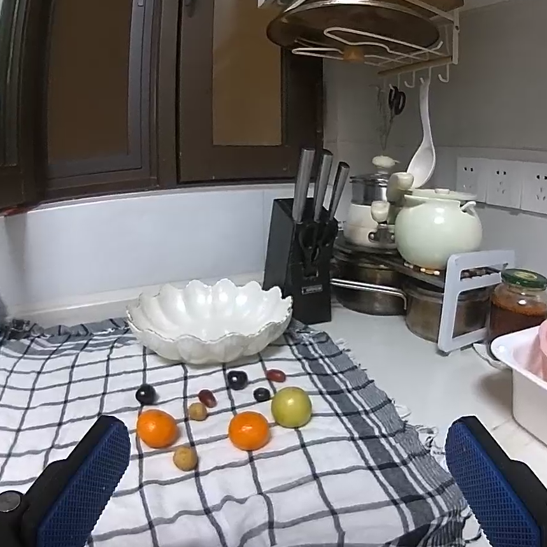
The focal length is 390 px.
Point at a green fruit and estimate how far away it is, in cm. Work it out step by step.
Location: (290, 405)
Opposite edges: (291, 386), (291, 428)
Size in the image = 428 - 386 = 42 px
True size ~ 4.9 cm
Depth = focal length * true size / size in the image = 390 * 4.9 / 42 = 45.5 cm
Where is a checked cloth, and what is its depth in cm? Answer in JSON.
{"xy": [322, 540], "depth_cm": 28.3}
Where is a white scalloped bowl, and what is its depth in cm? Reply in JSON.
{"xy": [223, 321], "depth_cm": 73.6}
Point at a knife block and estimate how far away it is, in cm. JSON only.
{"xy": [294, 267], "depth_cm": 71.3}
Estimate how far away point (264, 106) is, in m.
0.85
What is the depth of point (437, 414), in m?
0.46
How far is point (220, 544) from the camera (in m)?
0.30
